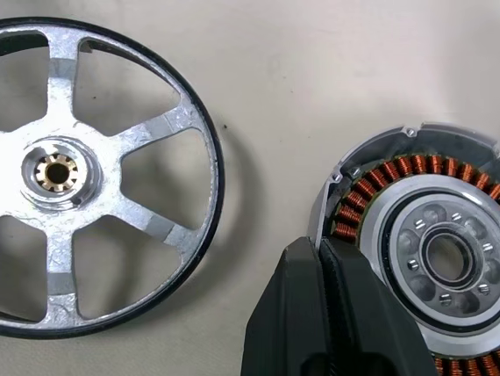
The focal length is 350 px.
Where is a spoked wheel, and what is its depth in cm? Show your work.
Position in the image: (65, 166)
Endpoints: (112, 32), (112, 326)
Apparent size = 326 - 32 = 294 px
Real size ≈ 8.3 cm
Depth = focal length × real size / apparent size = 350 × 8.3 / 294 = 9.9 cm
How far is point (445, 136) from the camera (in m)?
0.121
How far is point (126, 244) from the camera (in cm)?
10.9
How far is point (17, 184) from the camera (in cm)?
8.9
